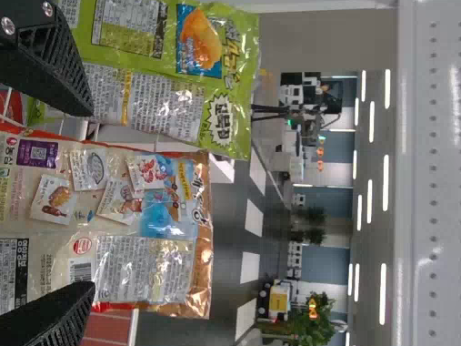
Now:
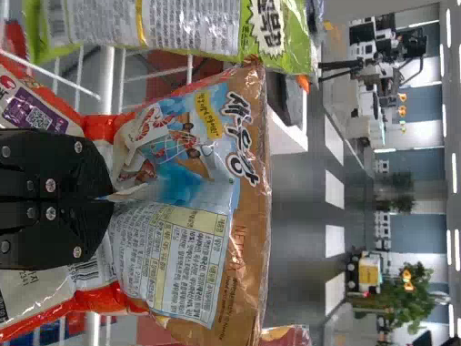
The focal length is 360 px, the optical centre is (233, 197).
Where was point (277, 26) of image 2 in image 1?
[228, 124]
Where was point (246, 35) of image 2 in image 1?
[205, 129]
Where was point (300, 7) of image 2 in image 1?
[245, 110]
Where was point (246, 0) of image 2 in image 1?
[207, 105]
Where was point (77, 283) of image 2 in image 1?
hidden
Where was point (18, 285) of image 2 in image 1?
hidden
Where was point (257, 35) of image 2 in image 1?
[212, 130]
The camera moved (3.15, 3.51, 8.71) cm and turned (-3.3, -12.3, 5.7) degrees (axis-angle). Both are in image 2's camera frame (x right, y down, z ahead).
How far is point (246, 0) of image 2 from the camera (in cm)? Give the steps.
In image 1: (207, 105)
Lens distortion: small
With the camera's turn undone = (207, 105) rotated by (3.3, 12.3, -5.7) degrees = (274, 81)
Disparity in y = 81 - 0 = 81 px
Pixels from centre = 81 - 197 = -116 px
Depth = (focal length * move down - pixels from centre * move ahead) / disparity = (360 * 3.51 - (-116) * 8.71) / 81 = (1263.6 - (-1010.36)) / 81 = 2273.96 / 81 = 28.1 cm
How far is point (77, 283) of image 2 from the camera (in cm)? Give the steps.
In image 1: hidden, so can't triangulate
Depth by eye: about 16.4 cm
